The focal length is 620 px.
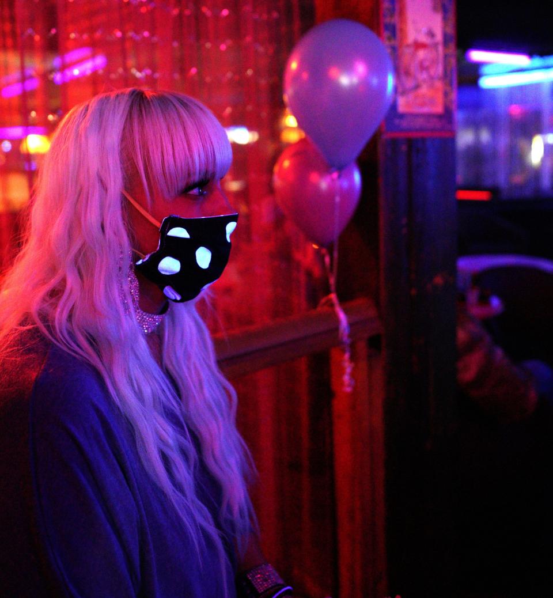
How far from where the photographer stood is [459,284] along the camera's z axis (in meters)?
5.79

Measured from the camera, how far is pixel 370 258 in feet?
7.51

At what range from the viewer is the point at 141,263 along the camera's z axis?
1.11 metres

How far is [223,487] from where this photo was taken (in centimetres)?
126

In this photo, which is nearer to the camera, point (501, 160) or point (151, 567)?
point (151, 567)

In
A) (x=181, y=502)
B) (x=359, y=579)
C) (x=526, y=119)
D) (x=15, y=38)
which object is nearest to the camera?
(x=181, y=502)

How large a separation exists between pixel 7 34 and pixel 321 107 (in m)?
0.92

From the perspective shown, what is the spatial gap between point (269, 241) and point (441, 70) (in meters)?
0.88

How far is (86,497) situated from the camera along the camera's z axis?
0.86 m

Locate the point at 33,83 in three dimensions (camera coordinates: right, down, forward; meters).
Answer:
(-0.70, -0.62, 1.79)

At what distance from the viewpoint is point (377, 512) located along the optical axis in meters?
2.40

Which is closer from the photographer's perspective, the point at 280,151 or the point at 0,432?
the point at 0,432

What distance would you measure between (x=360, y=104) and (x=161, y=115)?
88 cm

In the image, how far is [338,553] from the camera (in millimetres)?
2396

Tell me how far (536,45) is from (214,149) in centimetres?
436

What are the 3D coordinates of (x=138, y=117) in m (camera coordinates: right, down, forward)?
(-0.24, -0.31, 1.06)

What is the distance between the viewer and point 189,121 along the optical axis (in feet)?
3.56

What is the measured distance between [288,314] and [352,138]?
0.84 metres

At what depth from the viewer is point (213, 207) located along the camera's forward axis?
1.17 meters

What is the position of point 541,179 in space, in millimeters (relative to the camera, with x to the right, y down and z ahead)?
(4574, -2061, 10719)

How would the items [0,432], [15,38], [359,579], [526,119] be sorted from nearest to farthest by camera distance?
[0,432] → [15,38] → [359,579] → [526,119]

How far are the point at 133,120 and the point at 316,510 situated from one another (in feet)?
6.00

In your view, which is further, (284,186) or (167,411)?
(284,186)
